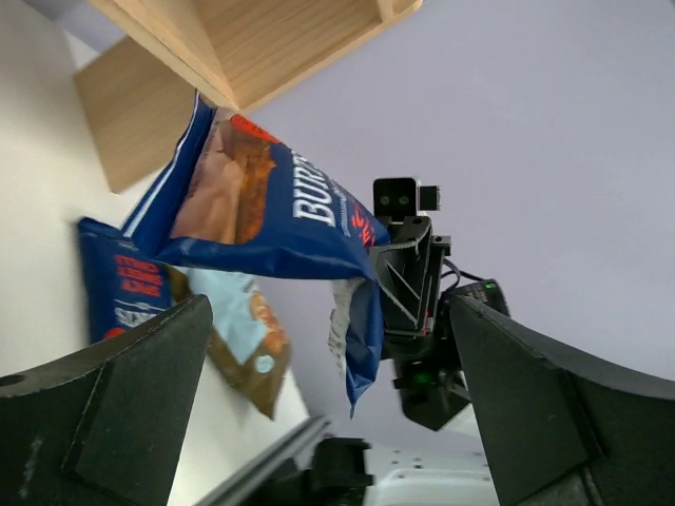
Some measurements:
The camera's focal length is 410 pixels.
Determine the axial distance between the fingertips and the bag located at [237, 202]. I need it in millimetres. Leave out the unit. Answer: 36
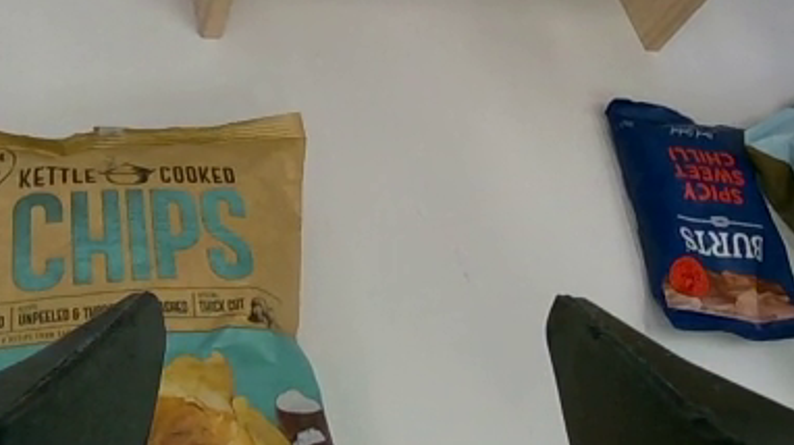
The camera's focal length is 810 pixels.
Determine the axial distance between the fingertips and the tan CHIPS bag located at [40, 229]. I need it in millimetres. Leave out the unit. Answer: 155
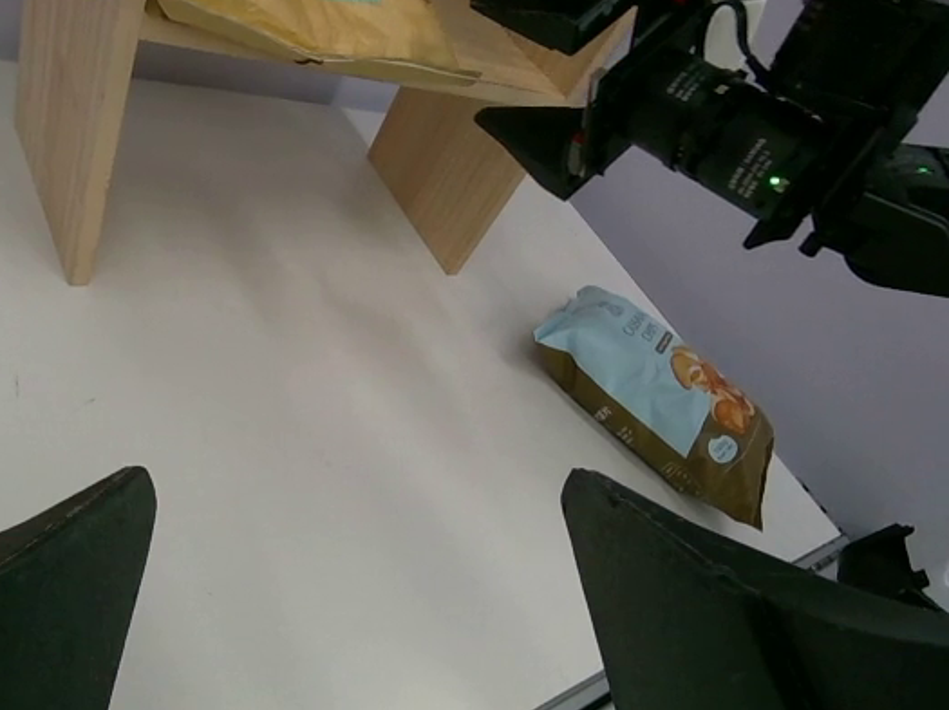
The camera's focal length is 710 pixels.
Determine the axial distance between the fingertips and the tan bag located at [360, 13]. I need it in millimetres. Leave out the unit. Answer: 377
